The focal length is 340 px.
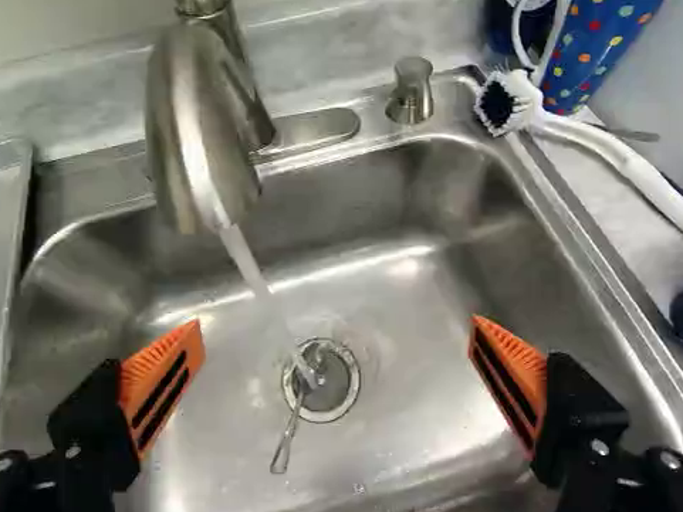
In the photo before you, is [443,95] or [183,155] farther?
[443,95]

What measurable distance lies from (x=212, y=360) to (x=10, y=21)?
452 millimetres

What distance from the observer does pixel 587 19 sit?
12.11 inches

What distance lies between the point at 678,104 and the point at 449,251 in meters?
0.295

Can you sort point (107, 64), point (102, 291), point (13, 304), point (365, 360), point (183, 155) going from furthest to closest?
point (365, 360)
point (102, 291)
point (107, 64)
point (13, 304)
point (183, 155)

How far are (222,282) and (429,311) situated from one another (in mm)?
318

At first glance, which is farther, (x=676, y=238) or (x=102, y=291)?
(x=102, y=291)

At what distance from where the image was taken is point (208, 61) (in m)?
0.166

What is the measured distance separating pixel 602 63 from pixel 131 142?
542mm

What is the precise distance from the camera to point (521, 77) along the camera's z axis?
36.3 centimetres

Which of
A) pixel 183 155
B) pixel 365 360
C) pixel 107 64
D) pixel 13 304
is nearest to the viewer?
pixel 183 155

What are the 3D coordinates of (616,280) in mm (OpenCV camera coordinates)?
(254, 22, 315)

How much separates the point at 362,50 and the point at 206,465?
22.57 inches

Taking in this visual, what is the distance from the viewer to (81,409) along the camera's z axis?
0.356ft

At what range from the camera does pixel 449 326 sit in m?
0.500

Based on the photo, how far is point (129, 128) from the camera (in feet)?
1.370

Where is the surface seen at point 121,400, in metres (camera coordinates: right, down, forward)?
(-0.078, 0.051, 0.118)

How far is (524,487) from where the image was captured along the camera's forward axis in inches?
15.20

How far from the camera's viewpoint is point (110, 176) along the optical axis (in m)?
0.397

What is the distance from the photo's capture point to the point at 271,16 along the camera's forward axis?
370 millimetres

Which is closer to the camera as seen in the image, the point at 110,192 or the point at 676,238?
the point at 676,238

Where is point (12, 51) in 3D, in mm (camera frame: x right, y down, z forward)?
(-350, -218, 334)

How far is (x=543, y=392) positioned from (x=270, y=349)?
42.9 cm
